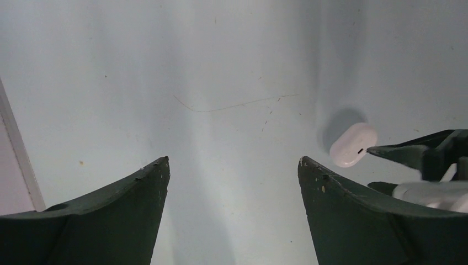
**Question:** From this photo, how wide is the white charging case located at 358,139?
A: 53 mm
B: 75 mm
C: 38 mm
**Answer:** C: 38 mm

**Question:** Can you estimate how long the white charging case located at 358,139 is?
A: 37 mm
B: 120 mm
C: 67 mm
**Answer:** C: 67 mm

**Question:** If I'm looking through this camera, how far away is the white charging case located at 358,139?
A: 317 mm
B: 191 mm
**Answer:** A: 317 mm

